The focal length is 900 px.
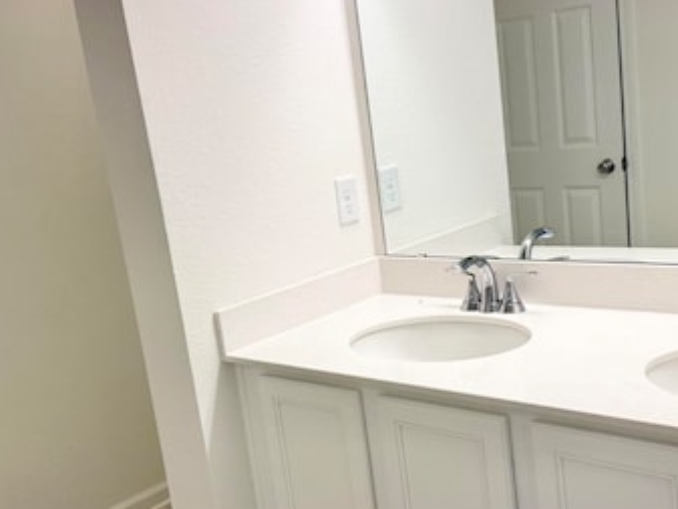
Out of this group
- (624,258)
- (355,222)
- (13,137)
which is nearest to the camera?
(624,258)

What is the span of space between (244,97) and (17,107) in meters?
1.09

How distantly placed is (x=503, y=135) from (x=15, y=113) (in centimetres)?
149

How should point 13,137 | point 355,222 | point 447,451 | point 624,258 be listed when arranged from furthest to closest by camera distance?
point 13,137
point 355,222
point 624,258
point 447,451

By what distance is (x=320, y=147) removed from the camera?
210 cm

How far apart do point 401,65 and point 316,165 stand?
0.32m

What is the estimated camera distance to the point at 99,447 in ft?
9.58

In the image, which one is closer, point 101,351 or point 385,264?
point 385,264

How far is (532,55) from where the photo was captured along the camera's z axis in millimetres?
1950

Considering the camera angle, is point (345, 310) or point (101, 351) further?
point (101, 351)

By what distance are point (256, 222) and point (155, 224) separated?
0.25 metres

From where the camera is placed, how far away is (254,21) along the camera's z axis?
193 centimetres

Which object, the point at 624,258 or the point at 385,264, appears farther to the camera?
the point at 385,264

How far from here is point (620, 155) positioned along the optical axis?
6.09ft

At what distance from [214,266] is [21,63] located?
1.24 metres

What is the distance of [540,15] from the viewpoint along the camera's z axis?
75.8 inches

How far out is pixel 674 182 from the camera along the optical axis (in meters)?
1.80

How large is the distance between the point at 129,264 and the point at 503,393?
85cm

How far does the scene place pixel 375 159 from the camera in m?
2.21

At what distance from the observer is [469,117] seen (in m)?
2.10

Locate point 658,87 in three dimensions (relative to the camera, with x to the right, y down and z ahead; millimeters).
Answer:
(623, -323, 1790)

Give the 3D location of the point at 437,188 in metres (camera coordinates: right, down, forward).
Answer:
(0.23, -0.16, 2.17)

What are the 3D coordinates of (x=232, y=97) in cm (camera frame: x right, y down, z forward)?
(-22, -32, 189)
